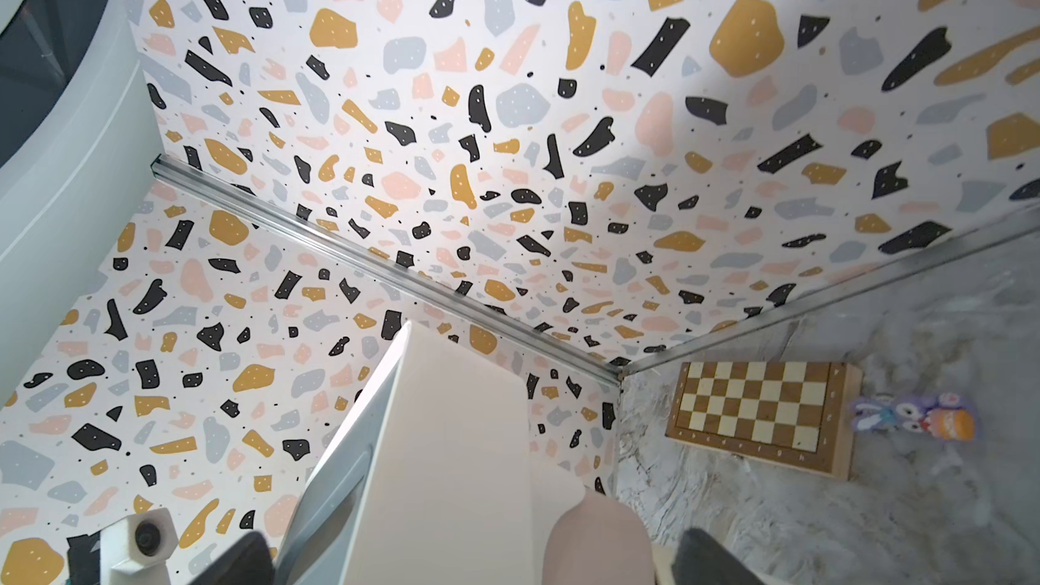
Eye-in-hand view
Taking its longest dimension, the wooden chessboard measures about 23.1 centimetres.
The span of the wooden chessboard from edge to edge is 11.8 centimetres.
